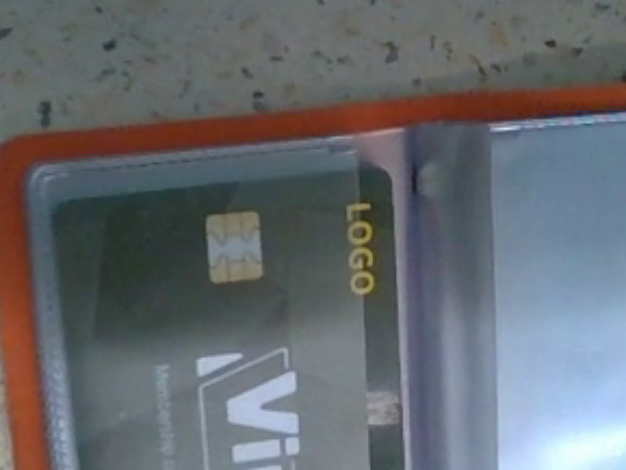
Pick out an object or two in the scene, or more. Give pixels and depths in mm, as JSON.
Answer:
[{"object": "orange card holder", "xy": [11, 347], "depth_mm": 135}, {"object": "black card", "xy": [222, 436], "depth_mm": 141}]

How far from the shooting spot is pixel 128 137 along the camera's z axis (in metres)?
0.134

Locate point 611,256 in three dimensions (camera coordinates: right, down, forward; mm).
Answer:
(50, 3, 151)

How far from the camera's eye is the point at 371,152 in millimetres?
141

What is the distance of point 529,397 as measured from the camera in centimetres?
15.2

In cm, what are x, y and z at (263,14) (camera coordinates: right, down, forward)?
(-0.8, -3.7, 13.7)

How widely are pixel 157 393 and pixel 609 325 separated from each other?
7.8 centimetres

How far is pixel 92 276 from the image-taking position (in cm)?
13.1

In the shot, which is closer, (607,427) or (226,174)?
(226,174)

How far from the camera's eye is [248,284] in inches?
5.36

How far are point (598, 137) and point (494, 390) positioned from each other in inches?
1.79

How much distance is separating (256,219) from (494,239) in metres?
0.040

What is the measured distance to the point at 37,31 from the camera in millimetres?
128

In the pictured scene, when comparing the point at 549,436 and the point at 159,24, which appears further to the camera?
the point at 549,436

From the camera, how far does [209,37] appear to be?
0.136 meters

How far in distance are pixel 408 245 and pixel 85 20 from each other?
64 mm

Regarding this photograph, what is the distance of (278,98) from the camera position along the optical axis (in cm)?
14.1
